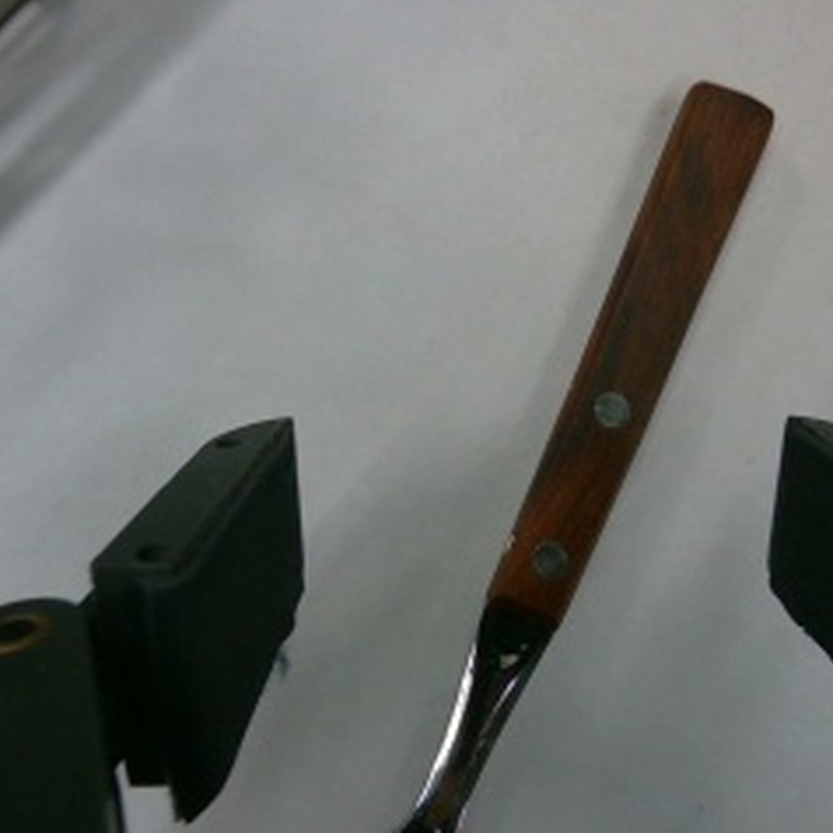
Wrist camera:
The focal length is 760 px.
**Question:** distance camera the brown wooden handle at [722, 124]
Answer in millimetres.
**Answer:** It's 133 mm away.

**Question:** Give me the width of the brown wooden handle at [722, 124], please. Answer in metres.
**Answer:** Looks like 0.014 m.

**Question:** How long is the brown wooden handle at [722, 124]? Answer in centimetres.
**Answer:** It measures roughly 9.7 cm.

